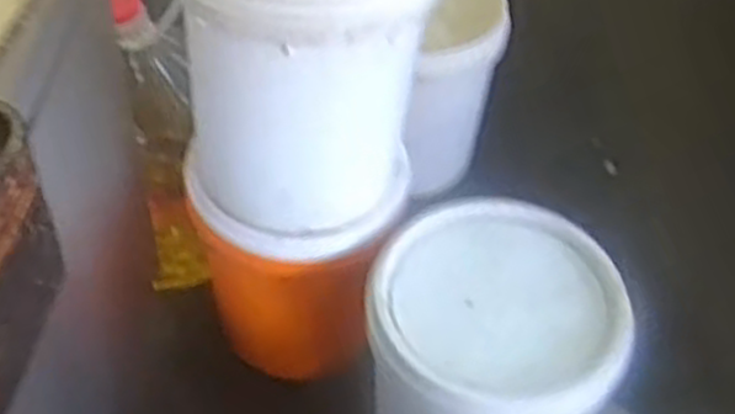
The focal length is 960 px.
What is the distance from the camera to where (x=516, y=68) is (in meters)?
1.913

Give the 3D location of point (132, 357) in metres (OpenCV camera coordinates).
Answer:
(-0.342, 0.220, 1.390)

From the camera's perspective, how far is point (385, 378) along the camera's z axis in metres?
1.256

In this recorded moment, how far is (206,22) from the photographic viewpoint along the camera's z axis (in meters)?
1.041

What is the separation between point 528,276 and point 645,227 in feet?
1.799

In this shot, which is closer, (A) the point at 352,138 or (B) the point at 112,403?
(A) the point at 352,138

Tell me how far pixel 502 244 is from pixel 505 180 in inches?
19.92

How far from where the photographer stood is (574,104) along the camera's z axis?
1.843m

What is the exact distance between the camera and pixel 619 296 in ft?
3.963

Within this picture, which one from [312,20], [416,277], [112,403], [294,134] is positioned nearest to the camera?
[312,20]

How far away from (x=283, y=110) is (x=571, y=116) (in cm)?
88.3

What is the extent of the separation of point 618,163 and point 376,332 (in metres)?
0.750

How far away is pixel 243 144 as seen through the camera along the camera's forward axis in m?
1.165

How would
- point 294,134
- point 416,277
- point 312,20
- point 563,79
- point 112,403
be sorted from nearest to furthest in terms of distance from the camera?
point 312,20
point 294,134
point 416,277
point 112,403
point 563,79

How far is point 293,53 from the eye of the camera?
1021 mm

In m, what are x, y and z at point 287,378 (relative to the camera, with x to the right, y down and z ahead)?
(-0.122, 0.258, 1.471)

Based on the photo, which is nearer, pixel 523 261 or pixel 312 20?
pixel 312 20

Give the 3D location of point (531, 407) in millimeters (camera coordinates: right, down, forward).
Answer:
(183, 226, 1148)

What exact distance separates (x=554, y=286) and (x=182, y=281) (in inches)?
28.22

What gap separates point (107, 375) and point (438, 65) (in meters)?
0.726

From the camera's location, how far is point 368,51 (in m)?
1.037

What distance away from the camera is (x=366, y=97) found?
43.99 inches

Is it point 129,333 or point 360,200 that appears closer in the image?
point 360,200
